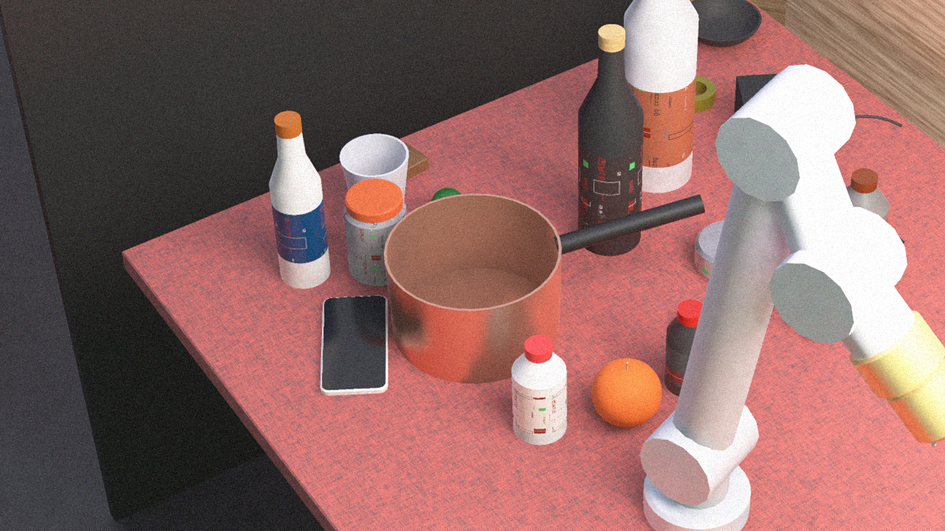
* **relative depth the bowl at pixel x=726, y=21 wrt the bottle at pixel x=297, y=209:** 45 centimeters
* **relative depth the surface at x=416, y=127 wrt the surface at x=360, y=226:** 65 centimeters
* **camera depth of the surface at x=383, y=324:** 241 centimeters
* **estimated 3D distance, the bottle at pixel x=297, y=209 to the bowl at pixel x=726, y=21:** 76 centimeters
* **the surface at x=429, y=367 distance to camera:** 235 centimeters
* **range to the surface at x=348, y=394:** 234 centimeters
